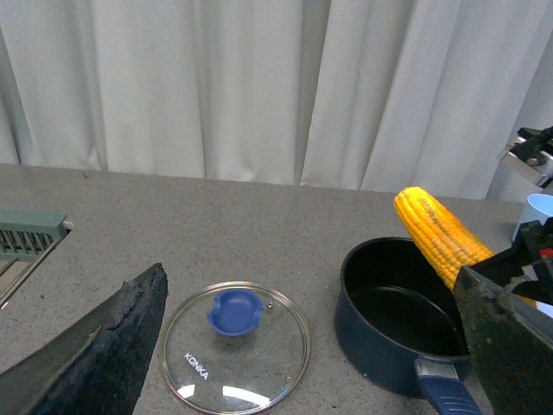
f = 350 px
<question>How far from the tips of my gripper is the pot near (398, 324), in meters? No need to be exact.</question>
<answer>0.37</answer>
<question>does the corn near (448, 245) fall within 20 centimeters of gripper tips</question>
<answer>no</answer>
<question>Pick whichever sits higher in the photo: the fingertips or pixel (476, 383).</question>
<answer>the fingertips</answer>
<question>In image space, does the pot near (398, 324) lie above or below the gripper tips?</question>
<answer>below</answer>
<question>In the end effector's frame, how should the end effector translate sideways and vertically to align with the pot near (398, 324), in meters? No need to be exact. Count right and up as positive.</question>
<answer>[0.14, -0.27]</answer>
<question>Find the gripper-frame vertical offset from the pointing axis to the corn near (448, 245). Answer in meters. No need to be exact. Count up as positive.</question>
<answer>-0.12</answer>
